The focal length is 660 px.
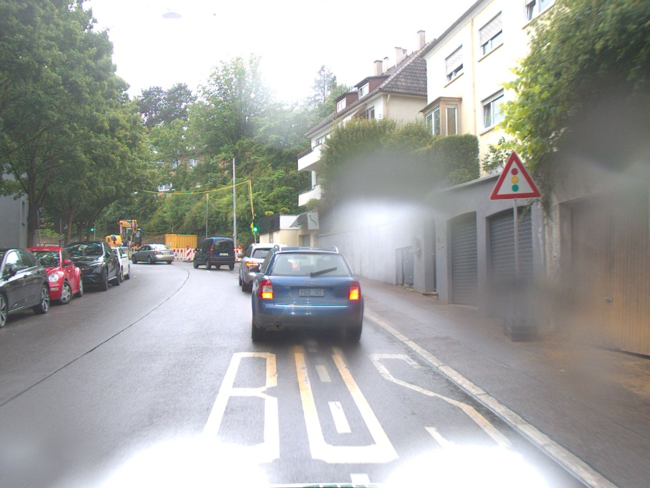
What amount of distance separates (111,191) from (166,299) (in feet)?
63.9

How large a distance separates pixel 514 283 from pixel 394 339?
324 centimetres

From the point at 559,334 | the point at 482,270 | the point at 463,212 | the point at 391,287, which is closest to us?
the point at 559,334

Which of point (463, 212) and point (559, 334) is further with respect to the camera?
point (463, 212)

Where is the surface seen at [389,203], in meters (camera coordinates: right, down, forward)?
(2.62, -1.53, 26.51)

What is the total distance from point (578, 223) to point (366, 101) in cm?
3479

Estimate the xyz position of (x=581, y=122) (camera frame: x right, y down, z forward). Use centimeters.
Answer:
(358, -162, 919)

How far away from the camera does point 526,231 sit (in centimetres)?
1215

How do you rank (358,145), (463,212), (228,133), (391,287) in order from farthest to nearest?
(228,133) → (358,145) → (391,287) → (463,212)

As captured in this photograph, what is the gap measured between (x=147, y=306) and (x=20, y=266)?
9.37ft

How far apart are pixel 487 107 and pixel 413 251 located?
1073 centimetres

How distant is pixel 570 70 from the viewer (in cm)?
771

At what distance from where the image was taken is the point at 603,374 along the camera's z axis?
24.3 ft

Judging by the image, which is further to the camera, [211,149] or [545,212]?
[211,149]

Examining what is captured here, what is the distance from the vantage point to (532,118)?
9.15 m

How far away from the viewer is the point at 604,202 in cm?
944

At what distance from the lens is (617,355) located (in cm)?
847

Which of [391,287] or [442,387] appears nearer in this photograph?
[442,387]

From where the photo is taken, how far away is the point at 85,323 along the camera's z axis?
1267cm

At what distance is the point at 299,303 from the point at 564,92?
443cm

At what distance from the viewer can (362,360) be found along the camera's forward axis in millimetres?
8790

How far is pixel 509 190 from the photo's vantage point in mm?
10530

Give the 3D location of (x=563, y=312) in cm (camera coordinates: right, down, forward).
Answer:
(374, 102, 1032)
